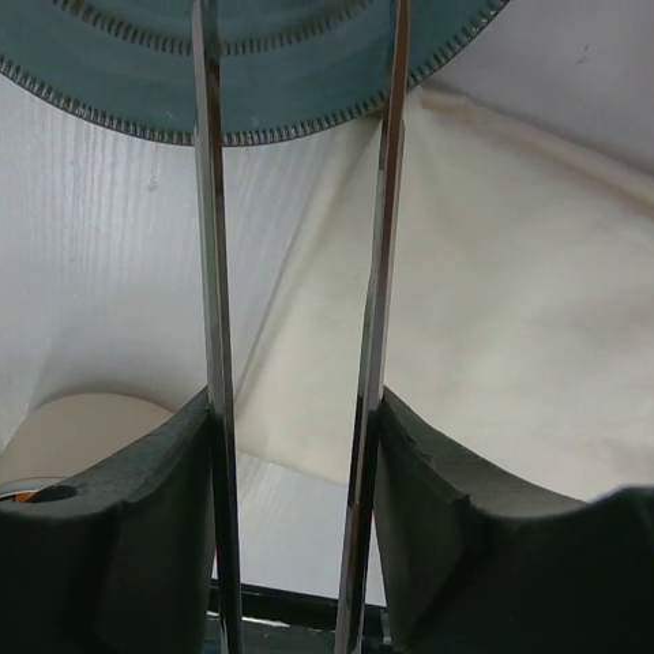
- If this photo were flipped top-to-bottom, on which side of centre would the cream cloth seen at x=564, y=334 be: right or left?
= right
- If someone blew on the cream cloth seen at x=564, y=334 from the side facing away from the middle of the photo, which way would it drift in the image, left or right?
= left
